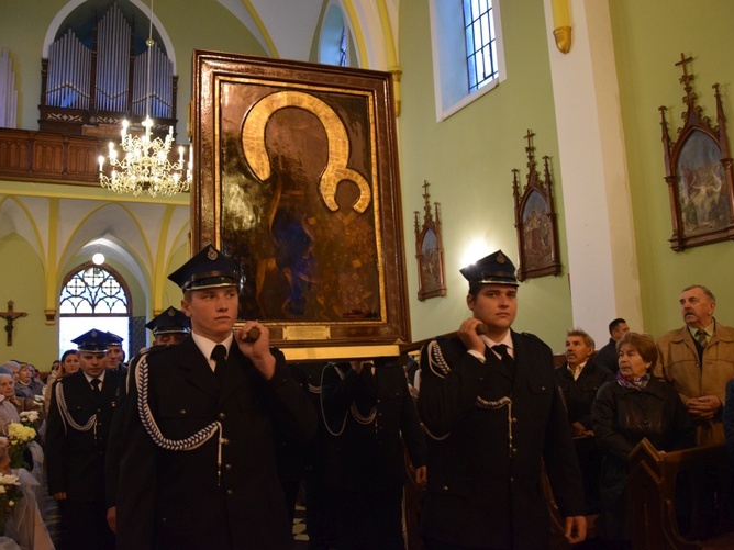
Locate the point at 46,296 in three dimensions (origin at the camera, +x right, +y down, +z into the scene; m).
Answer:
(-7.05, 0.48, 15.83)

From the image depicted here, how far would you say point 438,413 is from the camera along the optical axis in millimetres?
2411

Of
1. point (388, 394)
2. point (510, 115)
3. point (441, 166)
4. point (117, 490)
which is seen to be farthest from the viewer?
point (441, 166)

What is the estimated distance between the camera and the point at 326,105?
3349 mm

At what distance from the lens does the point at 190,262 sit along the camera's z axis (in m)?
2.48

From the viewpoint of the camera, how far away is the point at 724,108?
6180mm

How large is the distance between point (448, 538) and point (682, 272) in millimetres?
5060

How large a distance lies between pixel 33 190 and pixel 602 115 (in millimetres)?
10807

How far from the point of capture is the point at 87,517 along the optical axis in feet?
13.9

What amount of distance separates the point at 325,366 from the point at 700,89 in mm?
4493

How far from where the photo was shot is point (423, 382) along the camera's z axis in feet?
8.16

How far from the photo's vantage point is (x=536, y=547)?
7.86ft

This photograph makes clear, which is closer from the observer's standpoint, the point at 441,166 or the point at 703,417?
the point at 703,417

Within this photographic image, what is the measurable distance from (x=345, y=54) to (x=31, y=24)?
7153 mm

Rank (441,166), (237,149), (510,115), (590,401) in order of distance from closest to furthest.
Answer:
(237,149) → (590,401) → (510,115) → (441,166)

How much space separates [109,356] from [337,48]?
9886mm

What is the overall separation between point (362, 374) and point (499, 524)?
153cm

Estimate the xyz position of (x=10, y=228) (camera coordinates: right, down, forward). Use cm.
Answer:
(-769, -100, 1550)

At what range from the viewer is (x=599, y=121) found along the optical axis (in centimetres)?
717

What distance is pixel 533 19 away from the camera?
27.4 feet

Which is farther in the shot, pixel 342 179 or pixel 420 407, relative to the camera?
pixel 342 179

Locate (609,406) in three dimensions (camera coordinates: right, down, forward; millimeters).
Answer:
(1358, 739, 3982)

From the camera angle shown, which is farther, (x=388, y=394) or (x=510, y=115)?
(x=510, y=115)
